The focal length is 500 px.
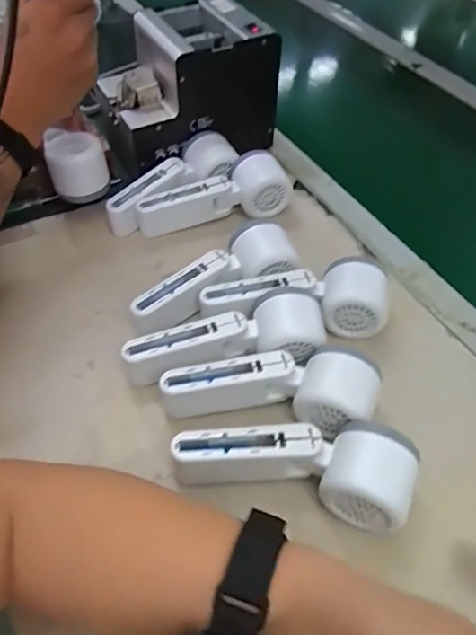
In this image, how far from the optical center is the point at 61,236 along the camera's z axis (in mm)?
520

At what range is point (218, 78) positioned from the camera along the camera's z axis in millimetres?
521

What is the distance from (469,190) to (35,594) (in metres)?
1.463

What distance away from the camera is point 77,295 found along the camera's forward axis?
0.472m

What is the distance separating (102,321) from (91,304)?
0.024 m

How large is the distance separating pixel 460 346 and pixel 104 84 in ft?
1.550

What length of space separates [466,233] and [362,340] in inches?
48.90

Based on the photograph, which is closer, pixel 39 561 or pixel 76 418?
pixel 39 561

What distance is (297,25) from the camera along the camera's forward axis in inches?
52.67

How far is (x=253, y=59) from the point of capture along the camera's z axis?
1.721ft

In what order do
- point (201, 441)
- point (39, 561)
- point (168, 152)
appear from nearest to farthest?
1. point (39, 561)
2. point (201, 441)
3. point (168, 152)

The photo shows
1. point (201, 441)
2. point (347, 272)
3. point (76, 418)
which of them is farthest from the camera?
point (347, 272)

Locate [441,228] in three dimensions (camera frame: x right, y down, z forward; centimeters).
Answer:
(61.2, -26.8, 151.8)

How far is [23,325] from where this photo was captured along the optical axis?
446 millimetres

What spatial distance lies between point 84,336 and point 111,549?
223 millimetres

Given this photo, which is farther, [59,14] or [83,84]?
[83,84]

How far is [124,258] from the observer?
19.81 inches

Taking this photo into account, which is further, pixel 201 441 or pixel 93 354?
pixel 93 354

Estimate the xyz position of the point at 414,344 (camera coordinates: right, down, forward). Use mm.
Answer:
(159, 24, 457)

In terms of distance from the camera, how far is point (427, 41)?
1.399 meters

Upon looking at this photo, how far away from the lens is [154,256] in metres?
0.512

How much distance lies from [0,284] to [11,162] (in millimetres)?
124

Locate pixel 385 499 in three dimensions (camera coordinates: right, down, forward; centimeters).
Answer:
(9.6, 11.9, 33.3)
